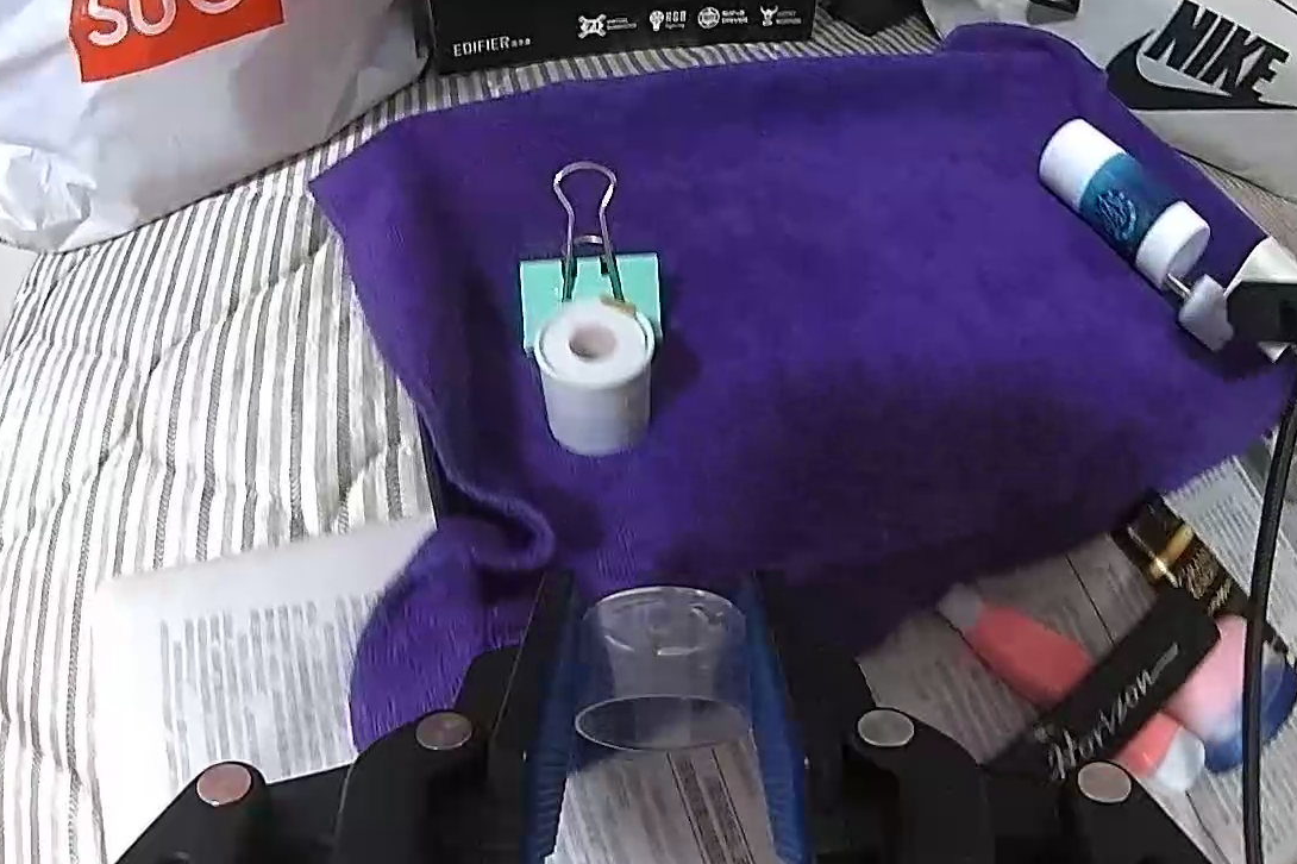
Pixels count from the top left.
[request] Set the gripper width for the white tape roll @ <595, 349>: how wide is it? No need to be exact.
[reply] 26 mm
